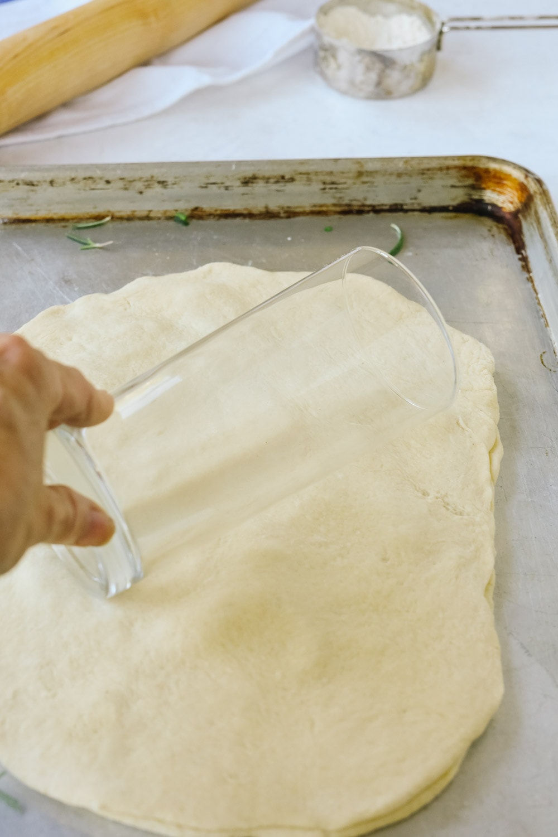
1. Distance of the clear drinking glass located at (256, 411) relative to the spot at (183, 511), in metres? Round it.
0.04 metres
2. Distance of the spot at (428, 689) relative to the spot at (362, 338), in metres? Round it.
0.11 metres
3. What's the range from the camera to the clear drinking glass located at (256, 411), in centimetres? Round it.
33 centimetres
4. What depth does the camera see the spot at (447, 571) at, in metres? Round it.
0.38 metres
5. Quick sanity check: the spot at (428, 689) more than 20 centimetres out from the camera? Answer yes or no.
Yes
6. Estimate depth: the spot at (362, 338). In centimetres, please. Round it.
35 centimetres
